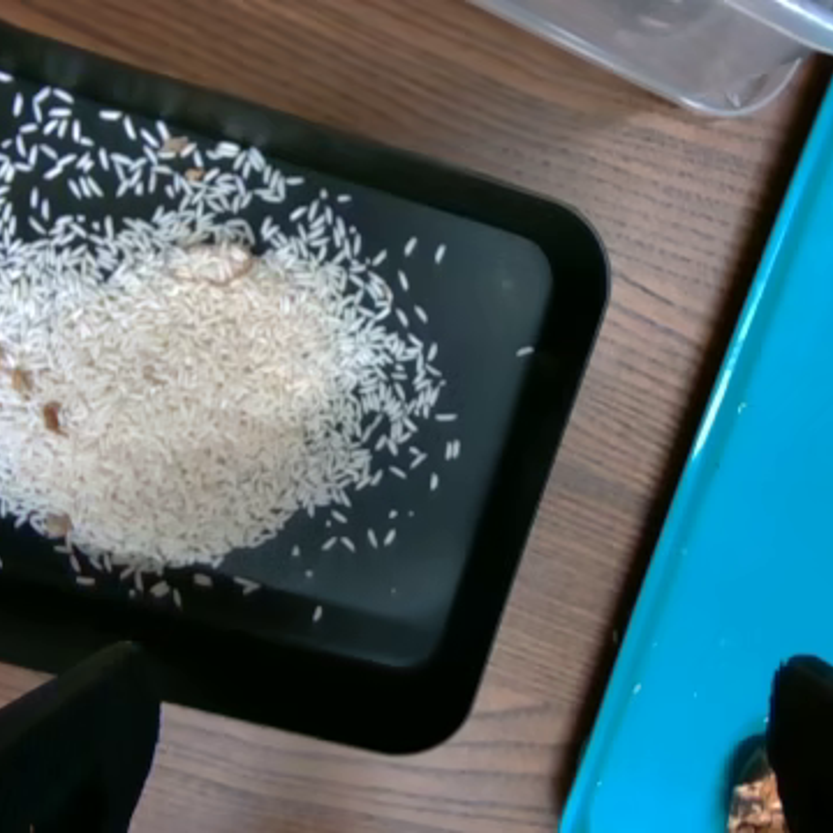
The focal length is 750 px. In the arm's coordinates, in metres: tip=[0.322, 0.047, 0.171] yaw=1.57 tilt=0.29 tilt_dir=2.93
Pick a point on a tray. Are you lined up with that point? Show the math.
Tray: at (514, 292)
Going straight down, the gripper lands at: (435, 431)
Error right in the picture ~ 0.027 m
Error up in the picture ~ 0.049 m
Picture right, in the arm's axes = (cos(yaw), sin(yaw)) = (cos(1.57), sin(1.57)) = (0.001, 1.000)
Picture up, in the arm's axes = (-sin(yaw), cos(yaw)) = (-1.000, 0.001)
Move = error right * picture right + error up * picture up = 0.027 * (0.001, 1.000) + 0.049 * (-1.000, 0.001) = (-0.049, 0.027) m
New position = tip + move = (0.322, 0.047) + (-0.049, 0.027) = (0.273, 0.074) m
Distance to move = sqrt((-0.049)**2 + 0.027**2) = 0.056 m
Lined up (within 0.02 m)? 0.056 >= 0.02, so no
